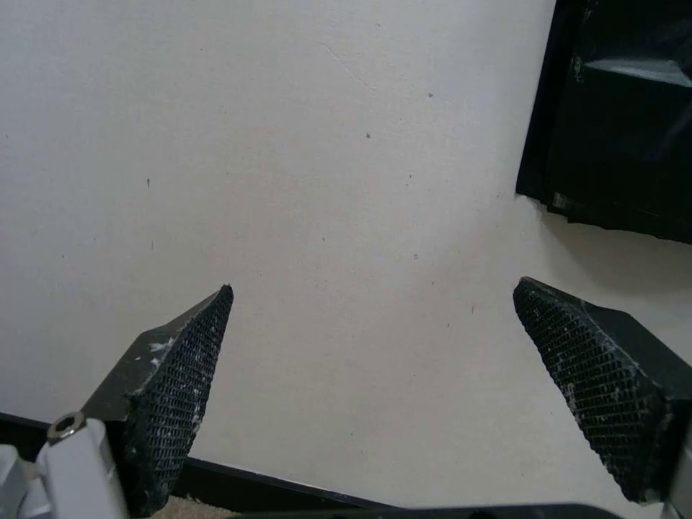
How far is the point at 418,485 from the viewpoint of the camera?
482 millimetres

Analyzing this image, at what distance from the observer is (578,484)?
0.458 meters

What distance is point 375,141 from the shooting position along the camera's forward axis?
391 mm

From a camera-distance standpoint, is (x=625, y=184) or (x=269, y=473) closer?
(x=625, y=184)

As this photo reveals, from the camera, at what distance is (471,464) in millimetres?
467

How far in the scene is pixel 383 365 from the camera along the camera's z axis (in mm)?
448

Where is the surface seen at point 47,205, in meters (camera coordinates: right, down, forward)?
(-0.388, -0.060, 0.451)

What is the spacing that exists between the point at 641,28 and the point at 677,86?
4.9 centimetres

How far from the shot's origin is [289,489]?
495 millimetres

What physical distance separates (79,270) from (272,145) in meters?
0.300

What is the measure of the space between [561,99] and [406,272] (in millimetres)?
207

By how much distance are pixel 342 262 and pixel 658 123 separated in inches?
12.38

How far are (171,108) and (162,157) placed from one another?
0.046 meters

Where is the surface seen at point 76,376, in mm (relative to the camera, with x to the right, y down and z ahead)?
(-388, 119, 501)

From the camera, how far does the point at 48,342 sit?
1.619 ft

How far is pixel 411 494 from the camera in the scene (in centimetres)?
48.7

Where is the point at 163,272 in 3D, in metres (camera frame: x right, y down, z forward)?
(-0.234, 0.006, 0.452)

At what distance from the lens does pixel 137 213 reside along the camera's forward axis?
44.0 centimetres

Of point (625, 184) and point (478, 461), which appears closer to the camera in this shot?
point (625, 184)

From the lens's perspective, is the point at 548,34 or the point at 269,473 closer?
the point at 548,34

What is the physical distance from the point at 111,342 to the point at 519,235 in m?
0.540
